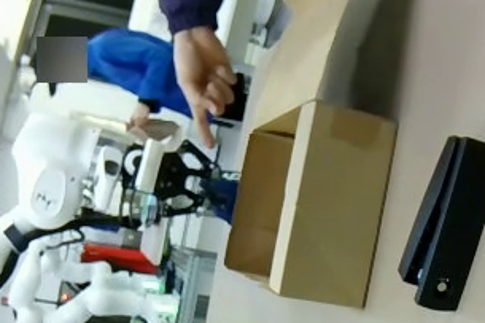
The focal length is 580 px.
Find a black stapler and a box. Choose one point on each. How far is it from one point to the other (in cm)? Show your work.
Black stapler: pixel (444, 239), depth ≈ 39.0 cm
Box: pixel (302, 239), depth ≈ 51.6 cm
Gap across the image ≈ 9.4 cm
Depth gap = 51.6 - 39.0 = 12.6 cm
Straight-line distance = √(gap across the image² + depth gap²) = √(9.4² + 12.6²) = 15.7 cm
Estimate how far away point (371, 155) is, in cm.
53.1
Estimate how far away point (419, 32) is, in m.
0.53
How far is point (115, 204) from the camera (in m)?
0.89
